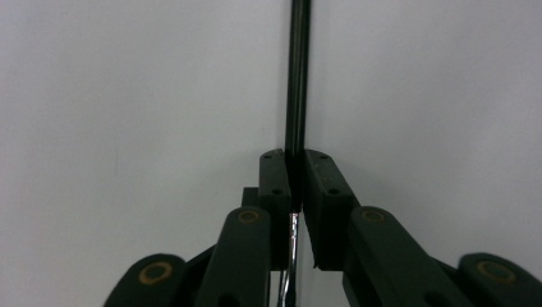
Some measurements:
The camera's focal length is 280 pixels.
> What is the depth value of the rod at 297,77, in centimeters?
10.4 centimeters
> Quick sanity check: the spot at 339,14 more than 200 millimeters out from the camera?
nope
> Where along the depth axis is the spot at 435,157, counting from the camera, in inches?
4.3 inches
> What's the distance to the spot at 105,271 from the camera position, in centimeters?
11.9 centimeters
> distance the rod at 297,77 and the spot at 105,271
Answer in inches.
4.5 inches
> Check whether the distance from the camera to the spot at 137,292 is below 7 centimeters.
yep
